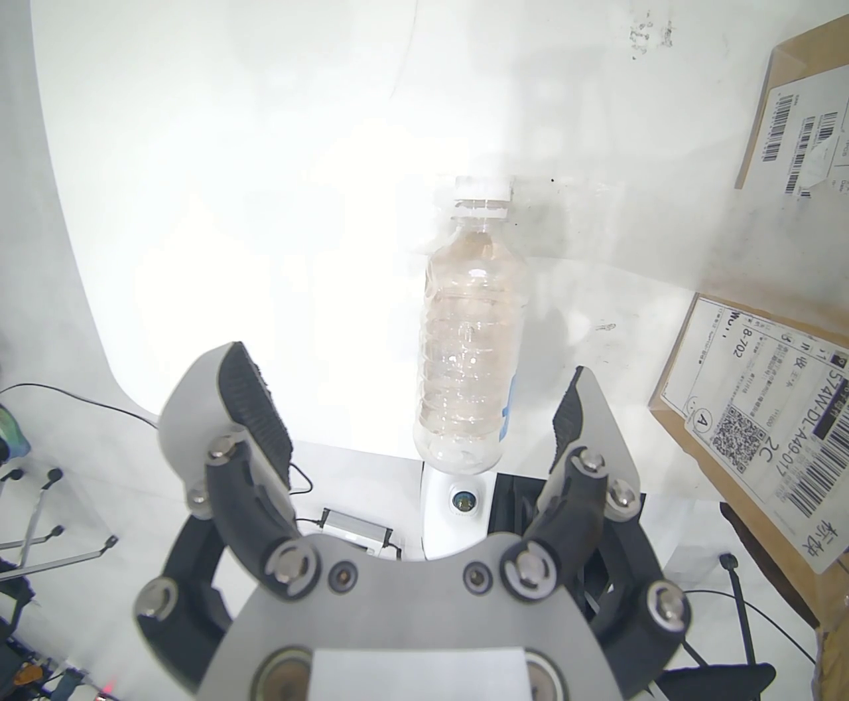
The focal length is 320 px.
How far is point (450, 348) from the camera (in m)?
0.184
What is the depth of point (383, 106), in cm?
18.2
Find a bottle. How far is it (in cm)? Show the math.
Location: (471, 345)
Endpoints: (456, 474), (488, 181)
Apparent span = √((488 - 456)² + (474 - 181)²) = 295 px
Real span ≈ 17.2 cm
Depth = focal length · real span / apparent span = 320 · 17.2 / 295 = 18.7 cm
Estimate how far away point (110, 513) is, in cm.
147.3
